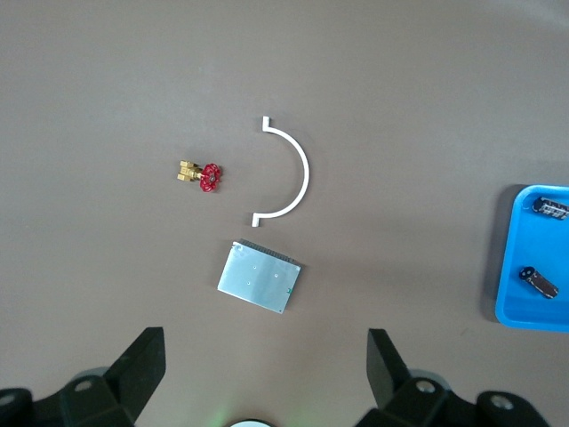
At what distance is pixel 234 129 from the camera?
628 millimetres

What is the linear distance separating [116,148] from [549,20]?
790 mm

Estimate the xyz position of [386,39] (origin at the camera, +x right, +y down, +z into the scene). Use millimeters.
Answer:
(171, -307, 592)

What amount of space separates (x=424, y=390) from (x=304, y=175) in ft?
1.739

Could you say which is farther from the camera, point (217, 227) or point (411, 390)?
point (217, 227)

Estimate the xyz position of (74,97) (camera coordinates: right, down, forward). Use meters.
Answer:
(-0.395, -0.222, 0.633)

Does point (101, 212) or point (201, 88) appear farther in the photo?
point (101, 212)

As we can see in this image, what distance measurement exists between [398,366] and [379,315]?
1.915ft

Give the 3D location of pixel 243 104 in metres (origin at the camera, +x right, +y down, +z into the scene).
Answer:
(-0.080, -0.203, 0.620)

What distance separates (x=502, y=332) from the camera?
2.165 ft

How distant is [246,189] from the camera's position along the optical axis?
64.4 cm

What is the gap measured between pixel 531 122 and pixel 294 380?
654 millimetres

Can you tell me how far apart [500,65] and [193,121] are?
54.7cm

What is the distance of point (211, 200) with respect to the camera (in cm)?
65.0

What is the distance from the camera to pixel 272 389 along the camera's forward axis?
702 mm

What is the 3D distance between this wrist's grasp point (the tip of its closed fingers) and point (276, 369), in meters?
0.585

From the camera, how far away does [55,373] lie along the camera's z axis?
722 millimetres

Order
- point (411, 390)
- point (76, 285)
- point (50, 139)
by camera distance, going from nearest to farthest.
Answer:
point (411, 390), point (50, 139), point (76, 285)

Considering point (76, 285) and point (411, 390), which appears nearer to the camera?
point (411, 390)

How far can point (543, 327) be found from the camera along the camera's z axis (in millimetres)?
625

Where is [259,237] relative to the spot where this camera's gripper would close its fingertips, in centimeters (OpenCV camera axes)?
(-4.3, -2.3, 49.2)

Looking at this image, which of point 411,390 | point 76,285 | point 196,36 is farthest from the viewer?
point 76,285

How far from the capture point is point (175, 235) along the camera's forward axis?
0.664 metres

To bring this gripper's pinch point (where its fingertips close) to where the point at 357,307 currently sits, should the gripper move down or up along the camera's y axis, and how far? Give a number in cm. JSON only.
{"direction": "down", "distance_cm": 11.2}

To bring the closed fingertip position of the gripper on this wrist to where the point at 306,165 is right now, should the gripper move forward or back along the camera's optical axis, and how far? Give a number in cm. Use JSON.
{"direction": "forward", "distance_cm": 44.7}

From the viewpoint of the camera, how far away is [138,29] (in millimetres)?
610

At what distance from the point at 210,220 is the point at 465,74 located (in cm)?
52.6
